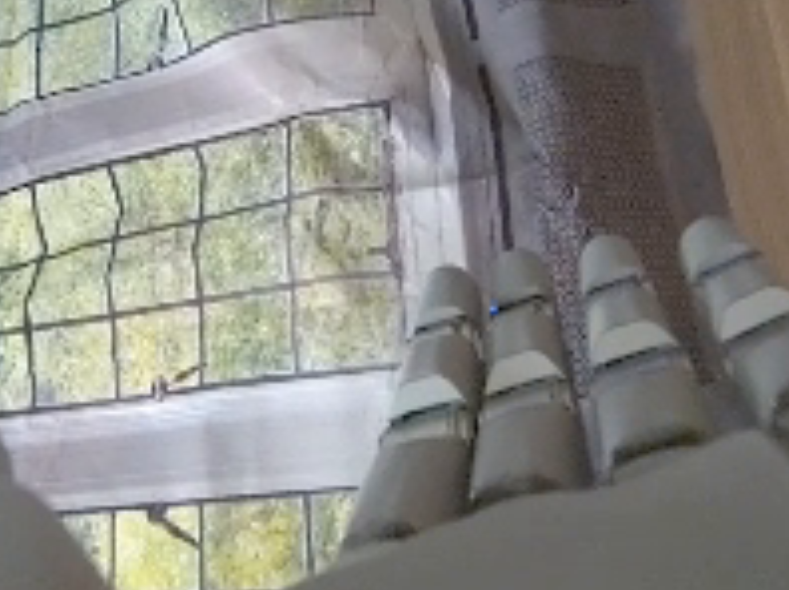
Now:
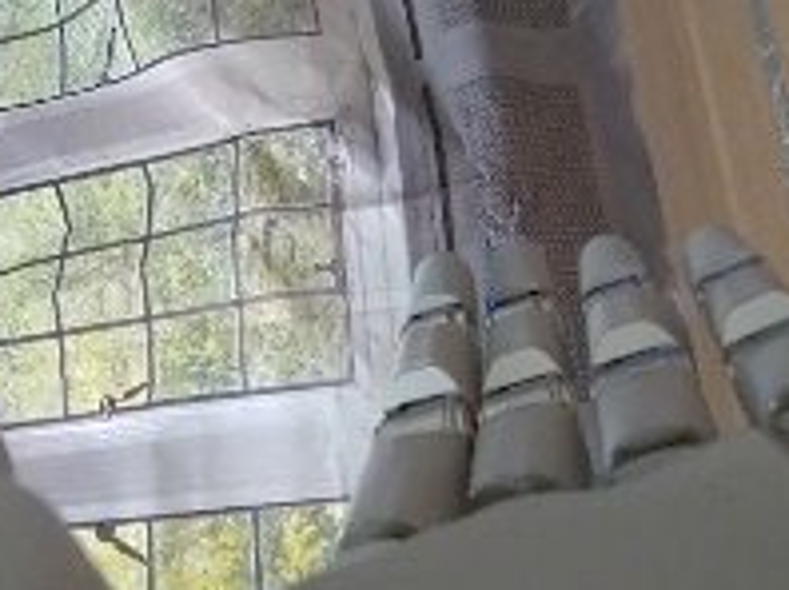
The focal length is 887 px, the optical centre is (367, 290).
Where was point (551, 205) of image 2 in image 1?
[612, 187]
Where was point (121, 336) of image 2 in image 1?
[173, 319]
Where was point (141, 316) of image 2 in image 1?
[193, 299]
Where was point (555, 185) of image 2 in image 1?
[616, 167]
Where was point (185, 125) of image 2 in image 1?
[238, 107]
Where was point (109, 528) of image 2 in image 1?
[161, 510]
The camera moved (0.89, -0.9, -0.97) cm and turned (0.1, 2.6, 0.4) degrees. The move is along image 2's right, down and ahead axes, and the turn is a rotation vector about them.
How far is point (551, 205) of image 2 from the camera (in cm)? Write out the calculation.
Same point in image 1: (612, 187)
Lens distortion: small, but non-square pixels can throw off triangulation
Depth by eye ≈ 57.9 cm
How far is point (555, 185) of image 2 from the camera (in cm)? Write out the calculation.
Same point in image 1: (616, 167)
Lens distortion: small, but non-square pixels can throw off triangulation
Depth by eye ≈ 58.6 cm
